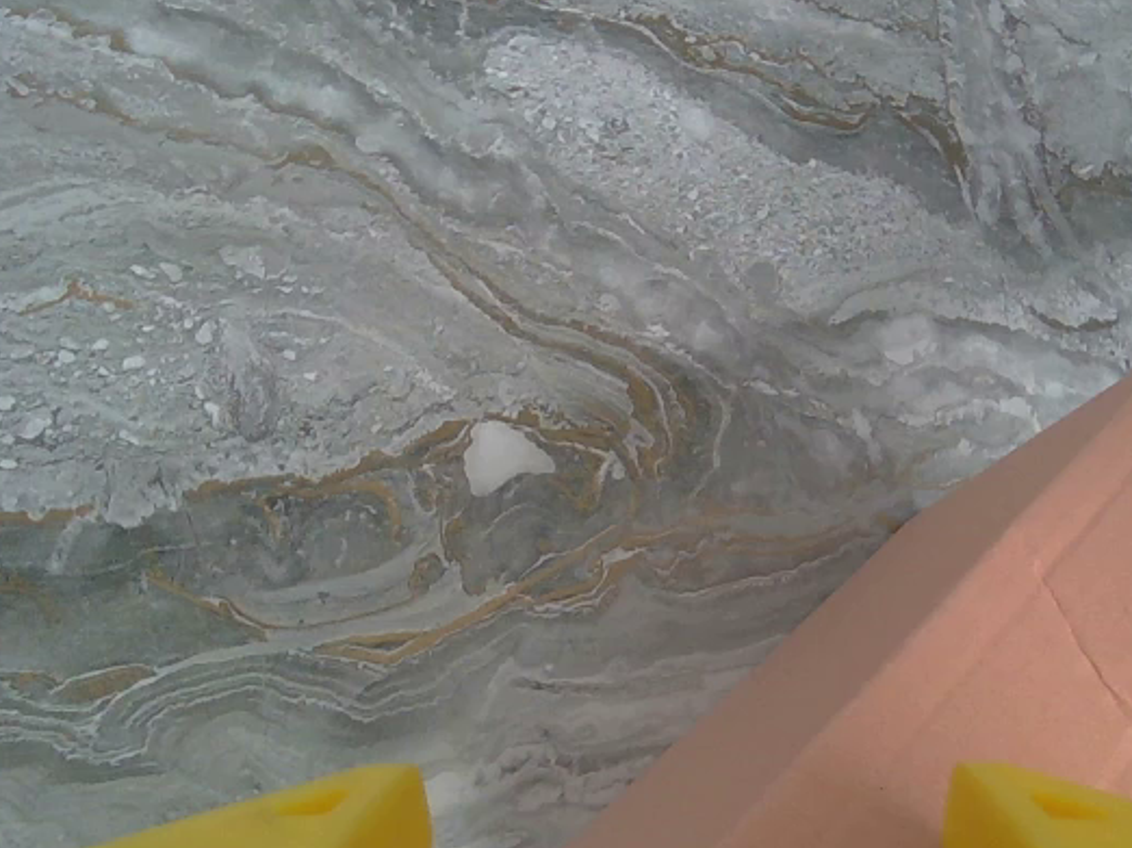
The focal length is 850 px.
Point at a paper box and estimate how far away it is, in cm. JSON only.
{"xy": [1117, 614], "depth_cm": 12.5}
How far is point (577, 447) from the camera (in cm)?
21.6
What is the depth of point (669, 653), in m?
0.208
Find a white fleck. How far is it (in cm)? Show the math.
Location: (499, 456)
Endpoints: (465, 465), (533, 442)
Apparent size = sqrt((533 - 465)^2 + (465 - 442)^2) = 72 px
Physical size: about 1.7 cm
Distance from the camera = focal length * physical size / apparent size = 850 * 1.7 / 72 = 20.1 cm
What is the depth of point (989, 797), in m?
0.080
